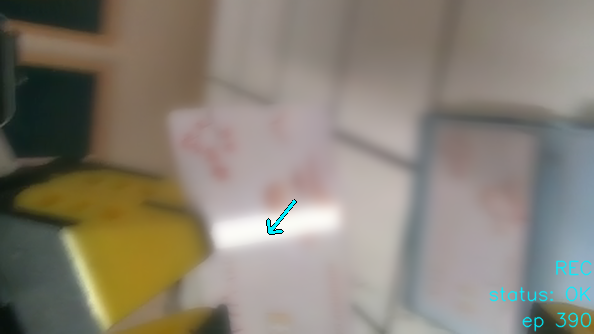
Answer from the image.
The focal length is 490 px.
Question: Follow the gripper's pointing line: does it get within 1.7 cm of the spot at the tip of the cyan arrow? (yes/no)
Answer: No.

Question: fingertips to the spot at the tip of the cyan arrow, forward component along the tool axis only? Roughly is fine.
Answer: Something like 6 cm.

